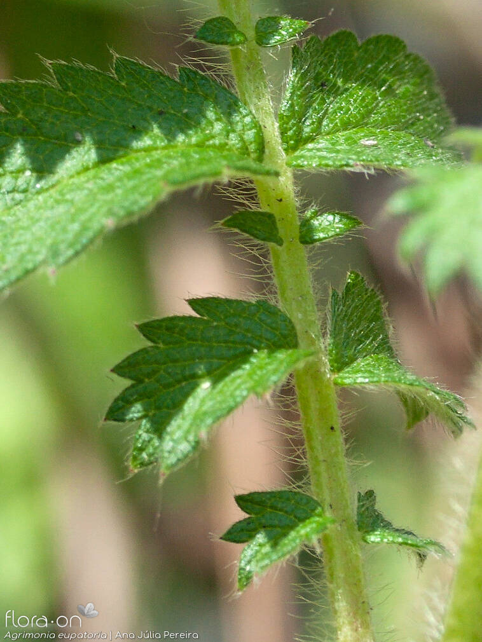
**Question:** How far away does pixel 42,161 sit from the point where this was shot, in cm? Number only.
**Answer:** 8

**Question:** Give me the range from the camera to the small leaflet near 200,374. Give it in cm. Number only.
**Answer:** 8

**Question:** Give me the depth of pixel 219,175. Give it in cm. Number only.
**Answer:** 7

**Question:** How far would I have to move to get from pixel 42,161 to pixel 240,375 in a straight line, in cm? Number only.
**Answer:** 2

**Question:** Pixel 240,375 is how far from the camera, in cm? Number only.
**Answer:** 7

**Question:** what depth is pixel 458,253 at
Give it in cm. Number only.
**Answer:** 6

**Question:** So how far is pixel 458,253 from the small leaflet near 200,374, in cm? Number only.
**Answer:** 2

